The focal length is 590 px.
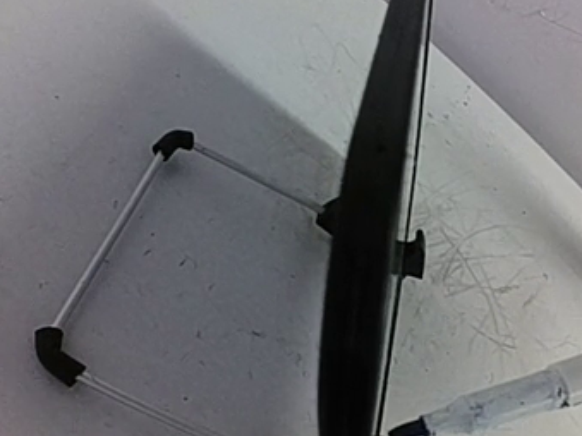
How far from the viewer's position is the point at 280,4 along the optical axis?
0.511m

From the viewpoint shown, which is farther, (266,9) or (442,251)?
(266,9)

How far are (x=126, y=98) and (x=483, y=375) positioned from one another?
27.7 cm

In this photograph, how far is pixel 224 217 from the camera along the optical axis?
32.0cm

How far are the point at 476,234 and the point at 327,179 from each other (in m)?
0.137

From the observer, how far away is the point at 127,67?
13.87 inches

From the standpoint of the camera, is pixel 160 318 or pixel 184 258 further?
pixel 184 258

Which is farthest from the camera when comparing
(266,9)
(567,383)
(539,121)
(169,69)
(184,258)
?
(539,121)

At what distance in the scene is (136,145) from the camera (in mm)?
317

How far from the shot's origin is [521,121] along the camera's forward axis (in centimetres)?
65.8

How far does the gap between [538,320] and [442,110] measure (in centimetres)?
23.1

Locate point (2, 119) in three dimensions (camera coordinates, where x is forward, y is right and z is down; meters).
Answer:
(0.277, -0.151, -0.049)

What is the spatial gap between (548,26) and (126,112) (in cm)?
50.3

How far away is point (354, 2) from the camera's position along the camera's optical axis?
1.980 ft

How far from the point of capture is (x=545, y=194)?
1.829ft

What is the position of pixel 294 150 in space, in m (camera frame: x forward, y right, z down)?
(0.388, 0.002, -0.045)

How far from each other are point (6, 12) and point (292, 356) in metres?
0.267

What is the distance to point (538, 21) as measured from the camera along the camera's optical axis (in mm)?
605

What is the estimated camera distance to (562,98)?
24.60 inches

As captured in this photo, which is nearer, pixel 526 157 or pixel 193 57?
pixel 193 57

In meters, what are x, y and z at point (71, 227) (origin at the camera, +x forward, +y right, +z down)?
(0.264, -0.104, 0.005)

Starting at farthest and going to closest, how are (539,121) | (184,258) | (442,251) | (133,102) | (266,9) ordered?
(539,121) > (266,9) > (442,251) > (133,102) > (184,258)

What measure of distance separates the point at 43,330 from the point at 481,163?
0.422 m
